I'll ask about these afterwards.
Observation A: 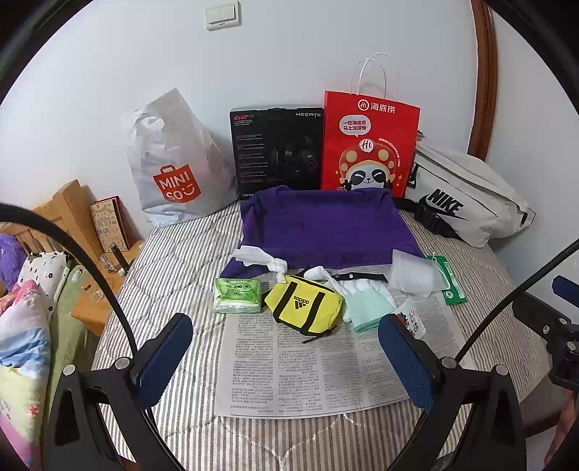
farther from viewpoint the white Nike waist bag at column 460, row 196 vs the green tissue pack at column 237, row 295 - the white Nike waist bag
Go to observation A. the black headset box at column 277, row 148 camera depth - 468 millimetres
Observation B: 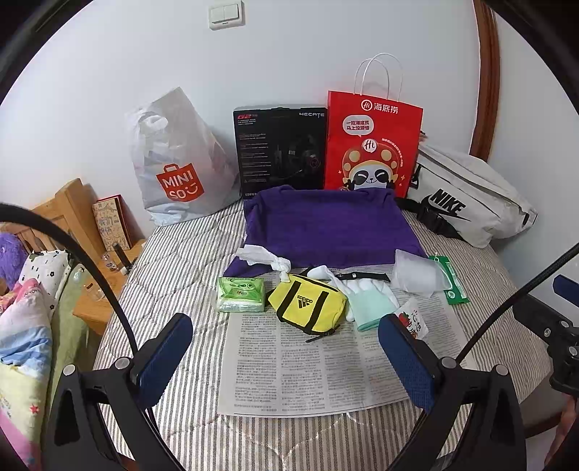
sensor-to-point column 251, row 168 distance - 502 millimetres
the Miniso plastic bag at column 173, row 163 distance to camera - 367 millimetres
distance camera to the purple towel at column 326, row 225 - 468 millimetres
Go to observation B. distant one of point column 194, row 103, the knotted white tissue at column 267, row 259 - point column 194, row 103
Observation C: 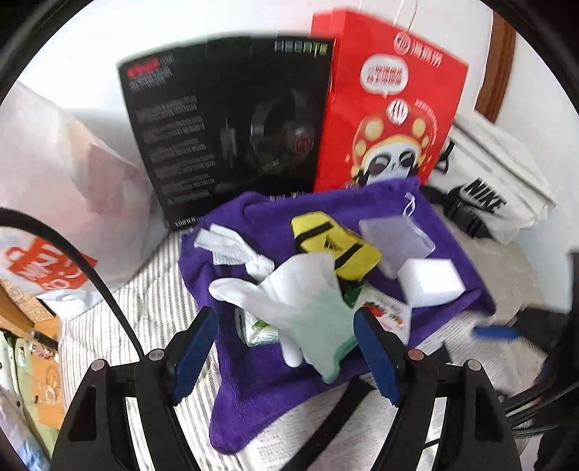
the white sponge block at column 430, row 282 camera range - 204 millimetres
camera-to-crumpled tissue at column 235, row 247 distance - 224 millimetres
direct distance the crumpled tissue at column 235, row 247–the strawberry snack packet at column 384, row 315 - 163 millimetres
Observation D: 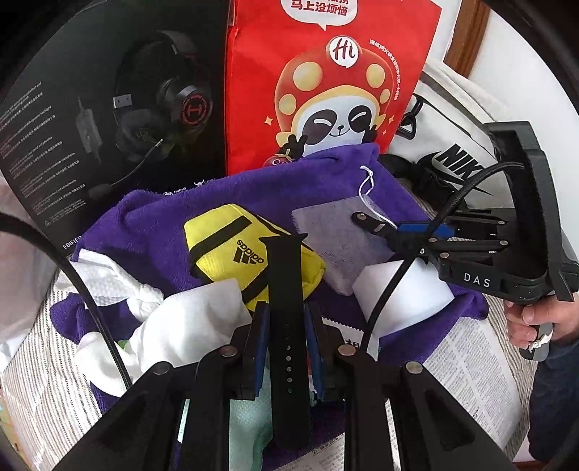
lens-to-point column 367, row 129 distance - 222 millimetres
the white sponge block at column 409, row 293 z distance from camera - 145 millimetres
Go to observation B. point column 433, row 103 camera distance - 432 millimetres
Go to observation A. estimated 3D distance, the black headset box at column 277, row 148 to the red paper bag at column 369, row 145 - 215 millimetres
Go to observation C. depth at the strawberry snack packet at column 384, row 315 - 191 millimetres
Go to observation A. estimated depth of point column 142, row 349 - 69 millimetres
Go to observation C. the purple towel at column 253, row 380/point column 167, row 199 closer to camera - the purple towel at column 253, row 380
